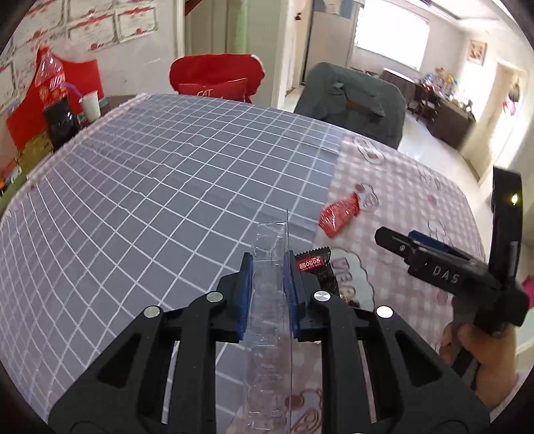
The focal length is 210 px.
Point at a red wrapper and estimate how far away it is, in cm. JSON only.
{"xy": [336, 214], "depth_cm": 25.5}
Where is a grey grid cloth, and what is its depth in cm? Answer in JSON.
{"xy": [147, 208], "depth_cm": 24.4}
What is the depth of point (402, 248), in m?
0.13
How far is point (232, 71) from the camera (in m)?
0.74
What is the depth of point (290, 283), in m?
0.09
